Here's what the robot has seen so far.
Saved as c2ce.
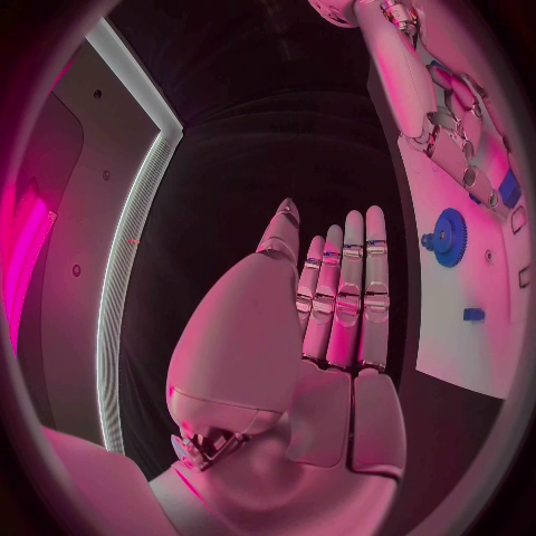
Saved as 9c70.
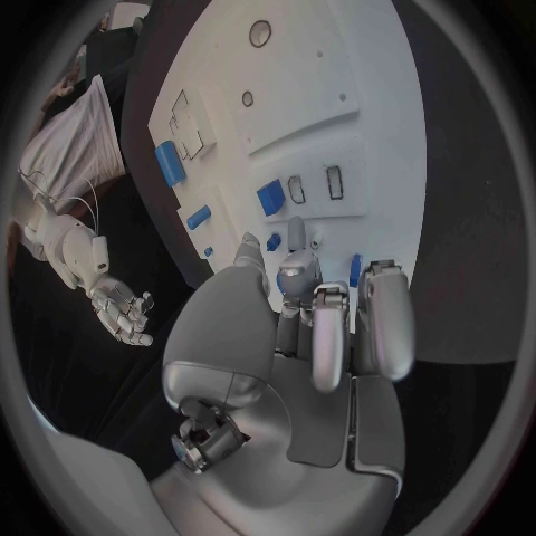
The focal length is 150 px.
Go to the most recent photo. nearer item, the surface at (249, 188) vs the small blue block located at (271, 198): The small blue block located at (271, 198).
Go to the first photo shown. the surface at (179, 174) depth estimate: 40 inches.
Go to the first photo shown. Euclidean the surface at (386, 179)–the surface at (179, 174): 54 inches.
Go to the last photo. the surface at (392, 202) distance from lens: 4 inches.
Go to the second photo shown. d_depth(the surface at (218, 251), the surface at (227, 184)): 3 inches.
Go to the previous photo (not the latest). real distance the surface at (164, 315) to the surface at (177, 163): 41 inches.
